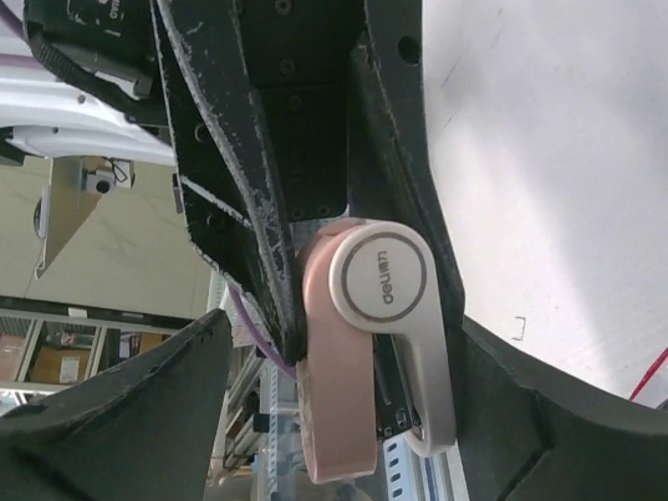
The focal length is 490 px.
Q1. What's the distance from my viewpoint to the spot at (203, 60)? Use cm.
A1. 12.5 centimetres.

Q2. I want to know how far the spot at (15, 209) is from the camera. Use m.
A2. 2.417 metres.

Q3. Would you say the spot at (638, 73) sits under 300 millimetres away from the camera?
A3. Yes.

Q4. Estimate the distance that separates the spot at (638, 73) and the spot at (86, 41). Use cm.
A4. 24.3 centimetres.

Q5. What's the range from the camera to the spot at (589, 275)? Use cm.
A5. 22.7 centimetres.

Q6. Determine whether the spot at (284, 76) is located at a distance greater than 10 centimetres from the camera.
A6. Yes.

